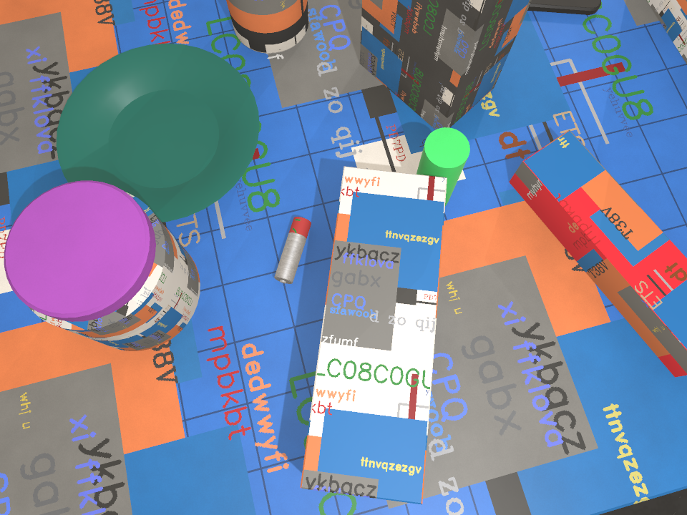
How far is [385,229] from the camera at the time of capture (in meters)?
0.367

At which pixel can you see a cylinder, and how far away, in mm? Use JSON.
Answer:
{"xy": [444, 157], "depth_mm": 378}

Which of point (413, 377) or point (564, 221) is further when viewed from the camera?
point (564, 221)

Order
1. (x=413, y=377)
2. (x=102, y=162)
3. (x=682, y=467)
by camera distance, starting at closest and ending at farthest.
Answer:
1. (x=413, y=377)
2. (x=682, y=467)
3. (x=102, y=162)

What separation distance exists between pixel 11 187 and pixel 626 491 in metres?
0.511

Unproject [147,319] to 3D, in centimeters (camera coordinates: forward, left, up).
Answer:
(35.6, 12.2, -3.9)

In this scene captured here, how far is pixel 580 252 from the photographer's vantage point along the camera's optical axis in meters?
0.425

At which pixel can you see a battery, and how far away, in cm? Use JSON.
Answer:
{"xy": [293, 250], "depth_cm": 42.5}

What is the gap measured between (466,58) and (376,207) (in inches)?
4.51

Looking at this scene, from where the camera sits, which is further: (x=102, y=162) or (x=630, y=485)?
(x=102, y=162)

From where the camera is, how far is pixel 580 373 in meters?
0.412

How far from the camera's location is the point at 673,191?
455 mm

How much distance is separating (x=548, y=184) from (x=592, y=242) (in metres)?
0.052

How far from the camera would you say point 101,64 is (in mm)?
469

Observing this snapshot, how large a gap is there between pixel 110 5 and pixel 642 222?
18.80 inches

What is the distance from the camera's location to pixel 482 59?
40.1cm

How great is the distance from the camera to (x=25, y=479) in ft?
1.285

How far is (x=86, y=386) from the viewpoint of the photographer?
1.346 feet

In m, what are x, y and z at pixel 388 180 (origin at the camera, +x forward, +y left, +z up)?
(0.377, -0.030, 0.051)
